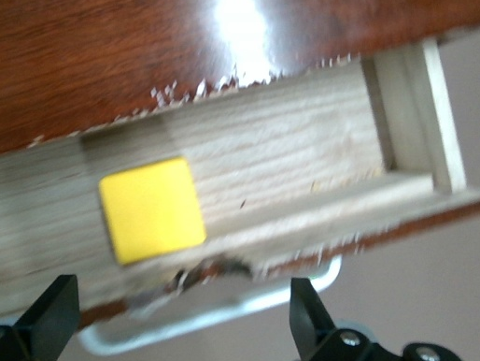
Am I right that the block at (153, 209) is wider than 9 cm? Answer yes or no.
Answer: No.
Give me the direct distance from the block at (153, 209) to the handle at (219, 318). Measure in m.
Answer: It comes to 0.087 m.
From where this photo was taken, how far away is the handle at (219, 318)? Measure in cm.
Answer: 23.0 cm or so.
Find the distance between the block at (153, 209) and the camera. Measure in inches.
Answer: 7.9 in or so.
